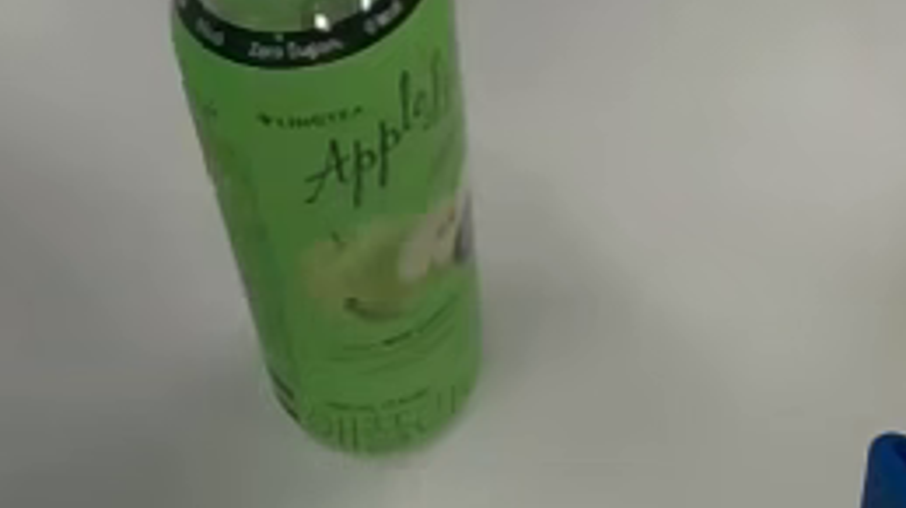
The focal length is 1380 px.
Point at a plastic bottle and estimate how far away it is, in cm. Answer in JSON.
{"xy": [316, 47], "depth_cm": 27.8}
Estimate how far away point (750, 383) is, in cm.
39.9
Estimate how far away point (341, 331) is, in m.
0.345
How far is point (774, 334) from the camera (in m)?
0.409
